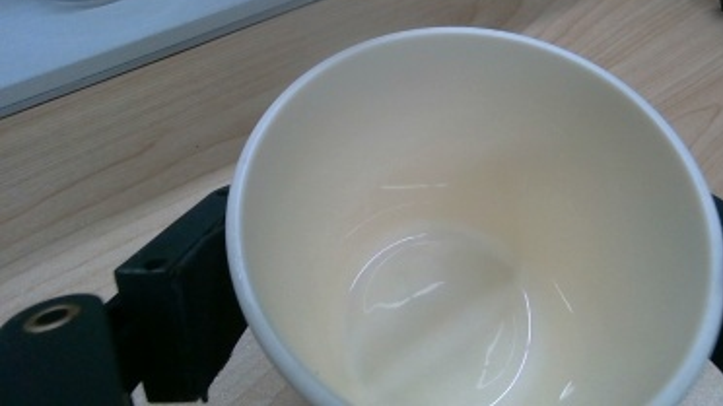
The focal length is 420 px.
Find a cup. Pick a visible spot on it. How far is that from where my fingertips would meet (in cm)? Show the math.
Where the fingertips would meet: at (448, 201), depth ≈ 11.4 cm
Cup: at (467, 222), depth ≈ 12.5 cm
Forward = object depth − fingertip depth = 12.5 − 11.4 = 1.1 cm
Right of the fingertips ≈ 0.7 cm
Down from the fingertips ≈ 0.7 cm
Distance = √(forward² + right² + down²) = √(1.1² + 0.7² + 0.7²) = 1.5 cm
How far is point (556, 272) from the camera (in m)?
0.10
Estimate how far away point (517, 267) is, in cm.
12.0
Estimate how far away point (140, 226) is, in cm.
16.4
